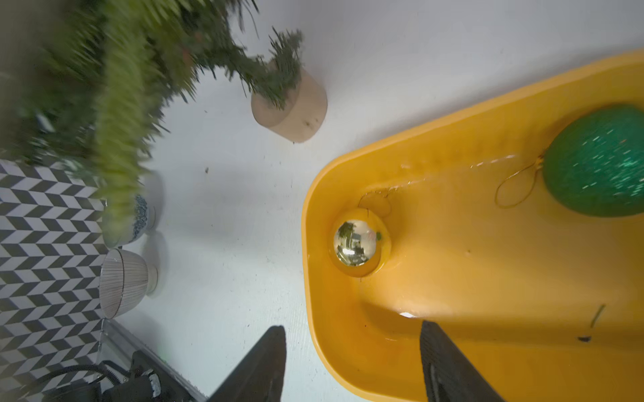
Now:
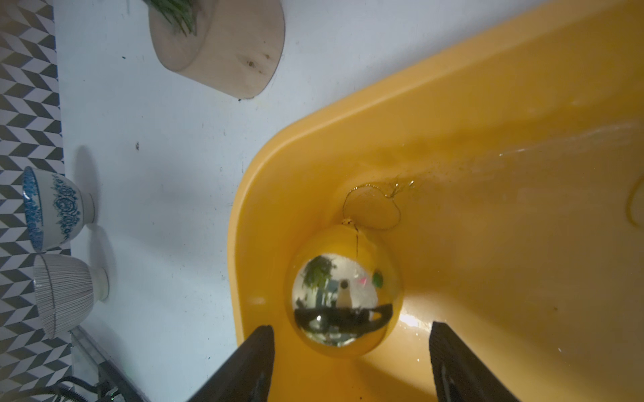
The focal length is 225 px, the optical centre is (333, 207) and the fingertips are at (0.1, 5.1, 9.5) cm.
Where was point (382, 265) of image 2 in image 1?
[381, 229]
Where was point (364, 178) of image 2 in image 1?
[371, 187]
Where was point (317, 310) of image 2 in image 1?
[346, 248]
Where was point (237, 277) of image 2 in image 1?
[306, 235]
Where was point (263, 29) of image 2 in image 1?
[317, 106]
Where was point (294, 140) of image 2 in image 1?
[340, 163]
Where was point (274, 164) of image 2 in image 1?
[331, 173]
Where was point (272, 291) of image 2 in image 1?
[317, 248]
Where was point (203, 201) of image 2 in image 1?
[258, 206]
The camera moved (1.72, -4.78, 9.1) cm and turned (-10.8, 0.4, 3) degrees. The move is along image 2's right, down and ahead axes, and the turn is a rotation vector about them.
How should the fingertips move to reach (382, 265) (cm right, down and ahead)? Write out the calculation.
Match in image 1: (381, 229)
Lens distortion: small
With the camera's turn undone = (381, 229) rotated by (10.8, -0.4, -3) degrees = (379, 184)
Parallax in y = 184 - 265 = -81 px
Pixels from centre = 184 - 207 = -23 px
Depth = (focal length × move down - pixels from centre × move ahead) / parallax = (225 × (-4.78) - (-23) × 9.1) / (-81) = (-1075.5 - (-209.3)) / (-81) = -866.2 / (-81) = 10.7 cm
Right of the camera ≈ 2.3 cm
Down from the camera ≈ 2.6 cm
Offset = (right, down, depth) - fingertips = (2.3, 2.6, 10.7) - (0.1, 5.1, 9.5) = (2.2, -2.5, 1.2) cm
Would the fingertips close on that exact spot? no
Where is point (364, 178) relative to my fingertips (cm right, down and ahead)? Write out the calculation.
Match in image 1: (371, 187)
Lens distortion: small
With the camera's turn undone = (371, 187) rotated by (10.8, -0.4, -3) degrees = (368, 141)
Parallax in y = 141 - 178 = -37 px
Pixels from centre = 141 - 207 = -66 px
Depth = (focal length × move down - pixels from centre × move ahead) / parallax = (225 × (-4.78) - (-66) × 9.1) / (-37) = (-1075.5 - (-600.6)) / (-37) = -474.9 / (-37) = 12.8 cm
Right of the camera = (x - centre x) × depth / focal length = (364 - 333) × 12.8 / 225 = 1.8 cm
Down from the camera = (y - centre y) × depth / focal length = (178 - 207) × 12.8 / 225 = -1.6 cm
Offset = (right, down, depth) - fingertips = (1.8, -1.6, 12.8) - (0.1, 5.1, 9.5) = (1.7, -6.7, 3.3) cm
Would the fingertips close on that exact spot? no
